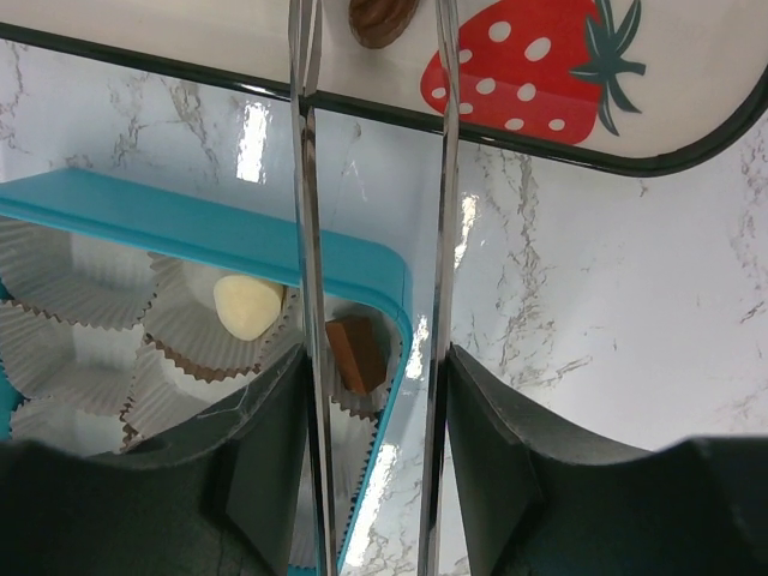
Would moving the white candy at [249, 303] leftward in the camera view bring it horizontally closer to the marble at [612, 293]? No.
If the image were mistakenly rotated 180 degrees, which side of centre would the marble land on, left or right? Left.
